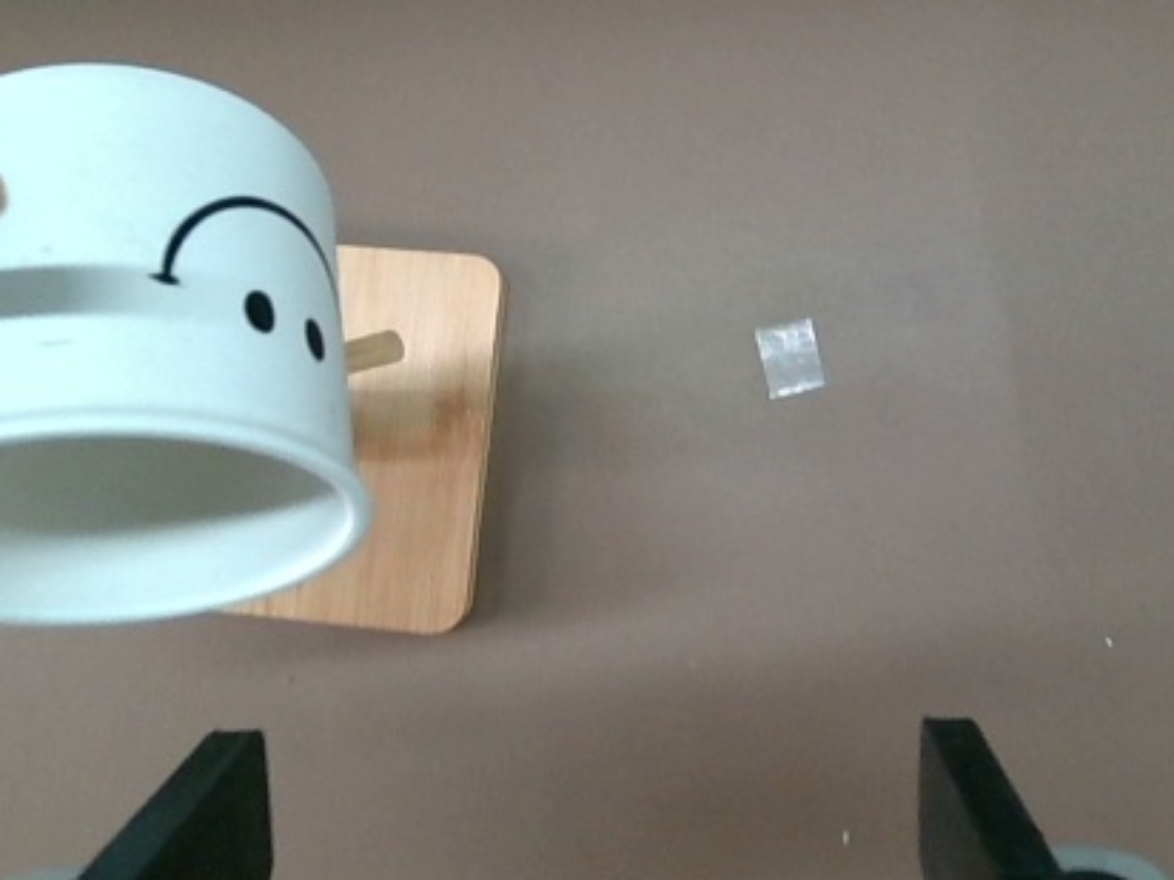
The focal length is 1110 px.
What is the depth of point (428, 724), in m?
0.463
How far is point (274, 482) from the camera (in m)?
0.247
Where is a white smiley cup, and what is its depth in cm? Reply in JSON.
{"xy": [86, 420], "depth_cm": 17.9}
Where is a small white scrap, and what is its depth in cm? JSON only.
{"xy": [790, 348], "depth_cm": 47.6}
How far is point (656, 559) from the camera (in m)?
0.467
